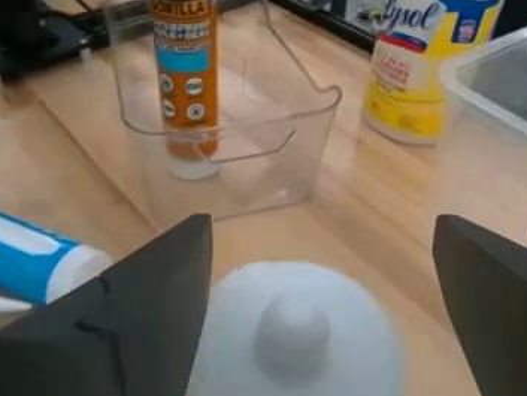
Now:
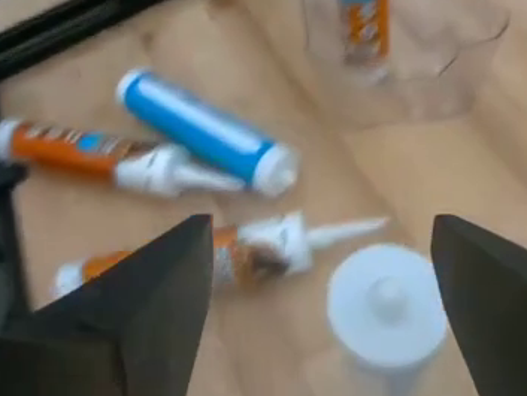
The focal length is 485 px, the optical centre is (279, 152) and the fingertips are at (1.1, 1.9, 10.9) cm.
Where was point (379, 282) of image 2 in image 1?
[279, 300]
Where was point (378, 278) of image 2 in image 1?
[275, 294]
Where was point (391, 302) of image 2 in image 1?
[304, 335]
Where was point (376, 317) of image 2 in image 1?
[273, 378]
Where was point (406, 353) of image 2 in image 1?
out of view
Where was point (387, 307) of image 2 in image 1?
[295, 349]
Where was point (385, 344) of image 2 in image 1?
out of view
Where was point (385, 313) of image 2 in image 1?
[292, 362]
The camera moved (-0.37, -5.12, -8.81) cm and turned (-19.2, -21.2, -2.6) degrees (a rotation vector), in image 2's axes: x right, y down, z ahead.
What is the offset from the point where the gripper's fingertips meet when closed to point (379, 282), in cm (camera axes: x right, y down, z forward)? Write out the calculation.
Same point in image 1: (279, 300)
Lens distortion: small
Without the rotation = (279, 300) rotated by (19.2, 21.2, 2.6) degrees = (461, 140)
Disparity in y = 140 − 282 = -142 px
Pixels from centre = 140 − 152 = -12 px
Depth = (focal length × move down − pixels from centre × move ahead) ÷ disparity = (485 × (-5.12) − (-12) × (-8.81)) ÷ (-142) = (-2483.2 − 105.72) ÷ (-142) = -2588.92 ÷ (-142) = 18.2 cm
Right of the camera = (x − centre x) × depth ÷ focal length = (379 − 279) × 18.2 ÷ 485 = 3.8 cm
Down from the camera = (y − centre y) × depth ÷ focal length = (282 − 152) × 18.2 ÷ 485 = 4.9 cm
Offset = (right, down, depth) − fingertips = (3.8, 4.9, 18.2) − (1.1, 1.9, 10.9) = (2.7, 3.0, 7.3) cm
Between the fingers? no
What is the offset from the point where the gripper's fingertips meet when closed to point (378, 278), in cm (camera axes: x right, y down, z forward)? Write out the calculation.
Same point in image 1: (275, 294)
Lens distortion: small
Without the rotation = (275, 294) rotated by (19.2, 21.2, 2.6) degrees = (457, 133)
Disparity in y = 133 − 278 = -145 px
Pixels from centre = 133 − 152 = -19 px
Depth = (focal length × move down − pixels from centre × move ahead) ÷ disparity = (485 × (-5.12) − (-19) × (-8.81)) ÷ (-145) = (-2483.2 − 167.39) ÷ (-145) = -2650.59 ÷ (-145) = 18.3 cm
Right of the camera = (x − centre x) × depth ÷ focal length = (378 − 279) × 18.3 ÷ 485 = 3.7 cm
Down from the camera = (y − centre y) × depth ÷ focal length = (278 − 152) × 18.3 ÷ 485 = 4.8 cm
Offset = (right, down, depth) − fingertips = (3.7, 4.8, 18.3) − (1.1, 1.9, 10.9) = (2.6, 2.9, 7.4) cm
Between the fingers? no
